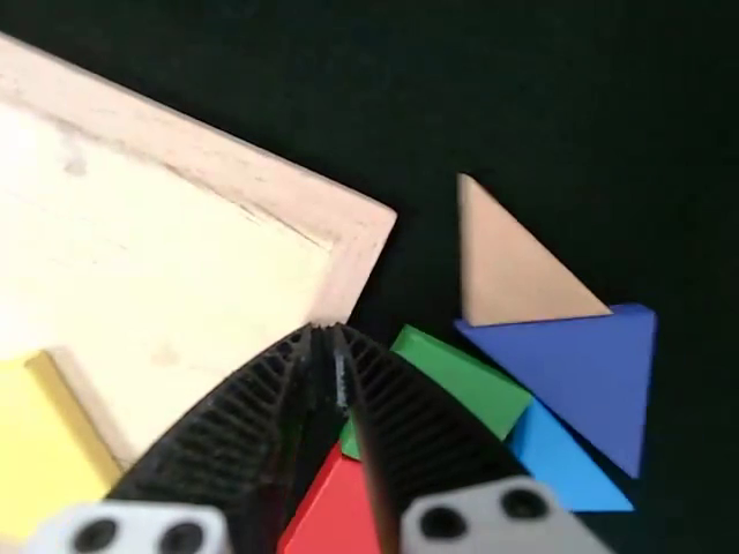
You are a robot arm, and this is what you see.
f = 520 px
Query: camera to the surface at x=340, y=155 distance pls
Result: 4.8 in
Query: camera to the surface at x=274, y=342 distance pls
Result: 5.2 in
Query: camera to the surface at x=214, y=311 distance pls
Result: 5.0 in
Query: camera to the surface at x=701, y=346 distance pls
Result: 5.6 in
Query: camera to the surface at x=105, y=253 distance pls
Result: 4.8 in
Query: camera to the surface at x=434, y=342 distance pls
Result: 5.2 in
